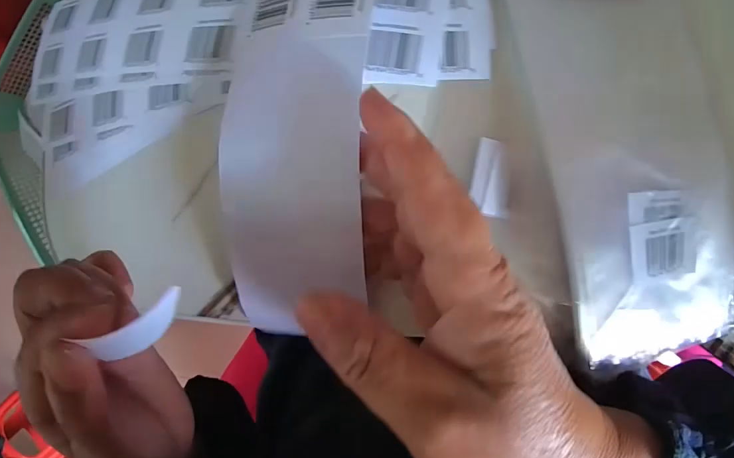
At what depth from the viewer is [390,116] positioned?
0.418 feet

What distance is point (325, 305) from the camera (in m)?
0.12

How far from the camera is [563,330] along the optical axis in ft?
0.59

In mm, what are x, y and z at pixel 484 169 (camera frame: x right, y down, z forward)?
(52, -27, 175)

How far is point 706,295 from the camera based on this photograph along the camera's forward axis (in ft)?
0.52

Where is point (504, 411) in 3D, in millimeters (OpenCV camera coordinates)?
(36, 50, 98)

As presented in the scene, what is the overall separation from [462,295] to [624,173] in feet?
0.36

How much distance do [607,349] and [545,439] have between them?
8.0cm

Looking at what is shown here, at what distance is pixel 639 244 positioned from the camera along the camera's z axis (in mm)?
155

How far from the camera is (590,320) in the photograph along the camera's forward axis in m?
0.16

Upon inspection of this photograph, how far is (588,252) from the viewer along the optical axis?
0.16 metres

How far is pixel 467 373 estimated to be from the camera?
0.11 meters

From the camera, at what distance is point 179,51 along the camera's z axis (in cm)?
18.0

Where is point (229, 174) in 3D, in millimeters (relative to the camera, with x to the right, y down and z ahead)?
(-58, -23, 164)
